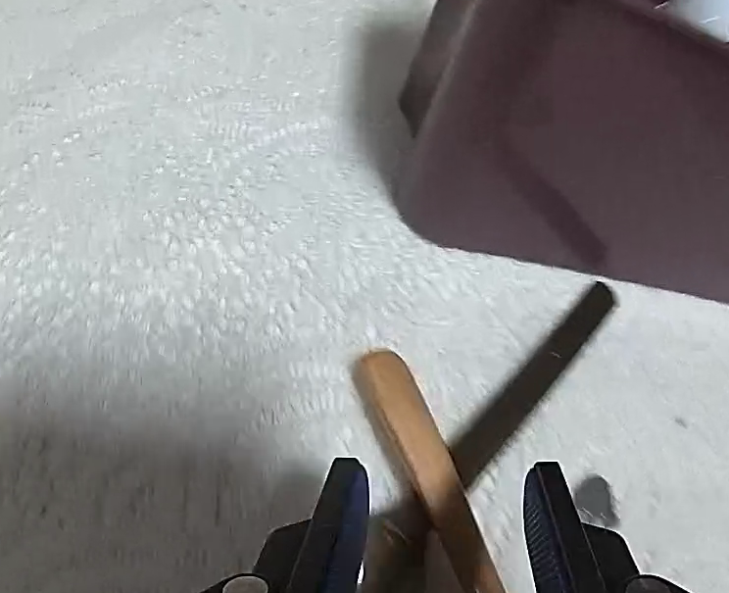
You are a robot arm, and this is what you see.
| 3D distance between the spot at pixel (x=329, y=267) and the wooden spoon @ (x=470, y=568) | 0.10 metres |
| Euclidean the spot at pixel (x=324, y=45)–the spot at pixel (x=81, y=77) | 0.10 metres |
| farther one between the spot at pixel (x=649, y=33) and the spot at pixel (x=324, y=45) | the spot at pixel (x=324, y=45) |
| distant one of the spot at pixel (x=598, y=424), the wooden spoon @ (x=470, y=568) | the spot at pixel (x=598, y=424) |
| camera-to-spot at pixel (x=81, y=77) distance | 0.20 metres |
